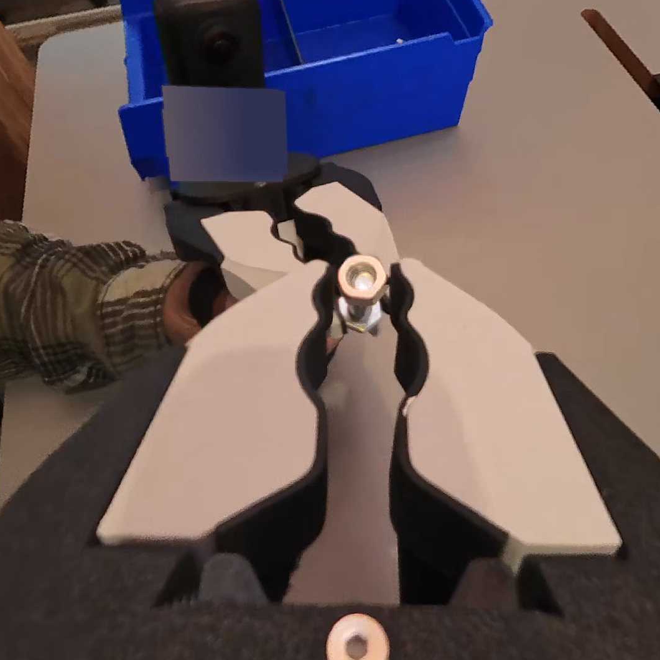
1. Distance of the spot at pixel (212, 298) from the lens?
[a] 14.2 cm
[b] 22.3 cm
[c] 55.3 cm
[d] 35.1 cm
[b]
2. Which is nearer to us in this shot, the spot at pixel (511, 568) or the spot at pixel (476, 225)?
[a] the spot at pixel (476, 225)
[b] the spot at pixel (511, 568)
[b]
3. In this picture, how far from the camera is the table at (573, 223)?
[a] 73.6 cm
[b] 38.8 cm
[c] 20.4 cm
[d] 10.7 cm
[b]
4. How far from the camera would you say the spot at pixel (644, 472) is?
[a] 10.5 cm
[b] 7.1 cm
[b]
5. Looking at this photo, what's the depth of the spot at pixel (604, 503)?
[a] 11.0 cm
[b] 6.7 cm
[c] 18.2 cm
[b]
